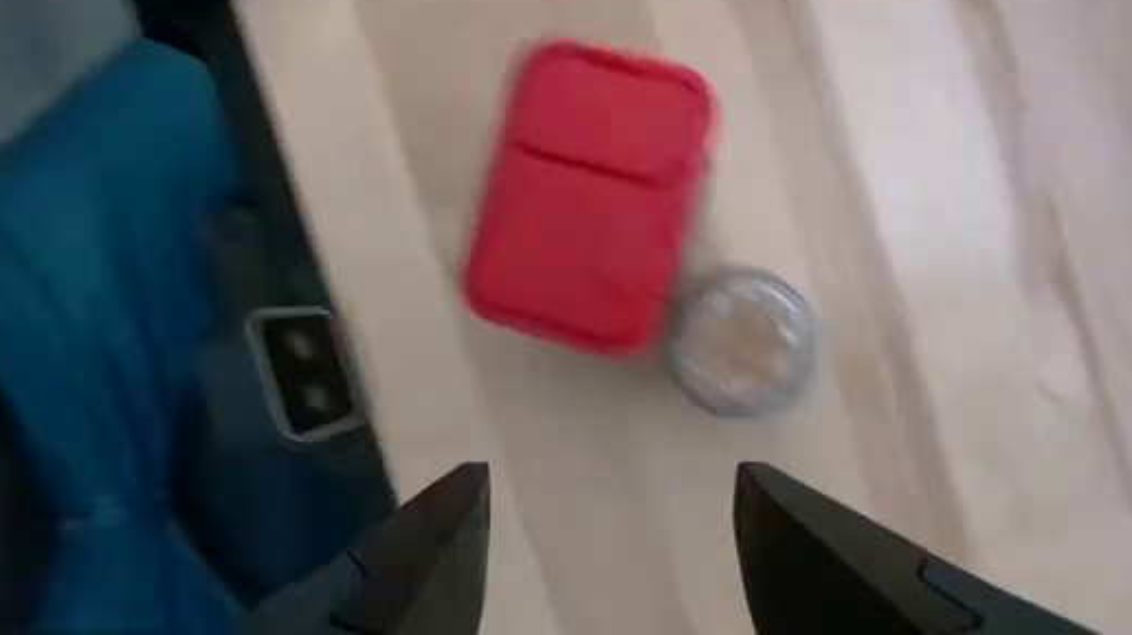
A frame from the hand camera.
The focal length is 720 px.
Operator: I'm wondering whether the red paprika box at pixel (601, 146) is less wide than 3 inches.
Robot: yes
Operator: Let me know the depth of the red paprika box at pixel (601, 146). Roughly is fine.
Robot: approx. 6 inches
